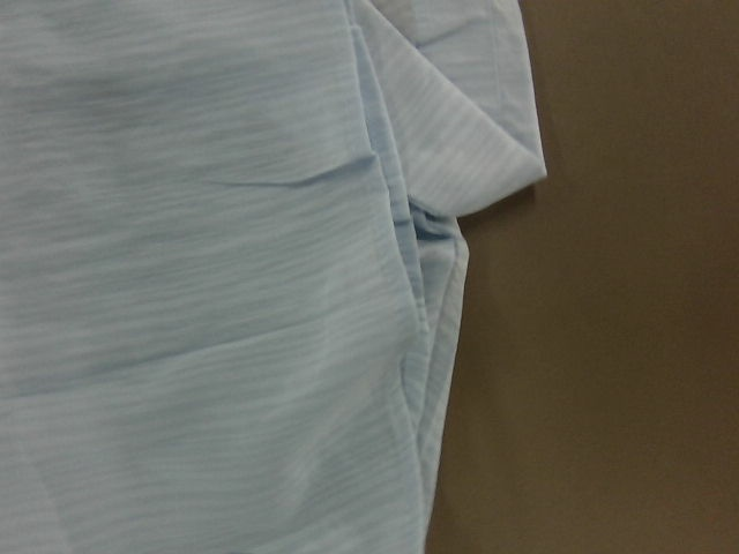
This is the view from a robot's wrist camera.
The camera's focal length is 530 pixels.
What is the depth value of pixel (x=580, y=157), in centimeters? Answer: ~21.2 cm
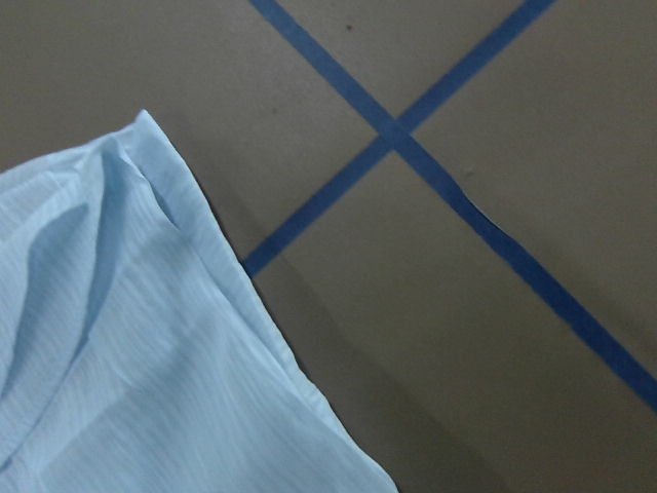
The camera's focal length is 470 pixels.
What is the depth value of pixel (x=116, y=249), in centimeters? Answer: ~23.2 cm
